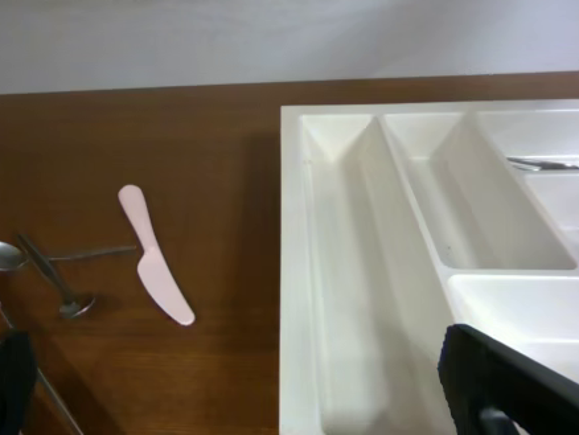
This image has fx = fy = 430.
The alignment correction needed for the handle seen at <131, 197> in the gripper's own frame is 0.10 m left and 0.10 m down.
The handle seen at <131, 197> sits 0.33 m from the gripper's fingertips.
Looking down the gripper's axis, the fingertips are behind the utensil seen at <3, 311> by 0.17 m.
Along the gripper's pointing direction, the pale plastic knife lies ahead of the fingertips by 0.20 m.
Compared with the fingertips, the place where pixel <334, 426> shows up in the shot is lower.
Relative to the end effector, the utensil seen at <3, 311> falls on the left.
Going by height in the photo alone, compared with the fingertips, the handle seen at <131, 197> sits higher.
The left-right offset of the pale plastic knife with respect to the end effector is 0.07 m left.
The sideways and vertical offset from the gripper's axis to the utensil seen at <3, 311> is 0.17 m left and 0.13 m down.
